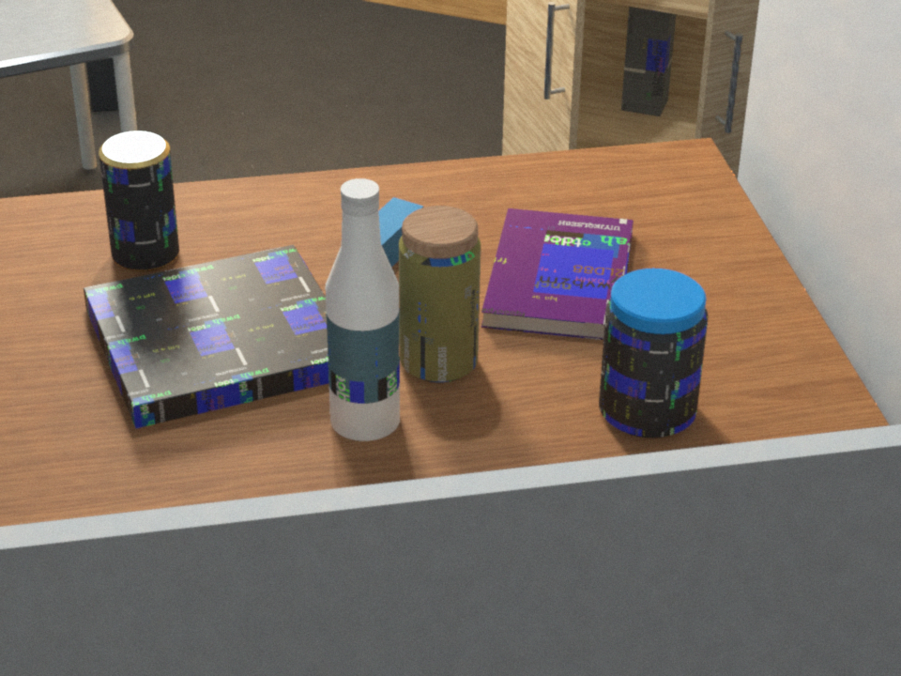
- Camera-to-box seen at 212,334 range?
- approx. 1.57 m
- I want to know how far the book seen at 556,272 is from the camera.
- approx. 1.67 m
- distance camera the spot at pixel 435,130
- approx. 3.70 m
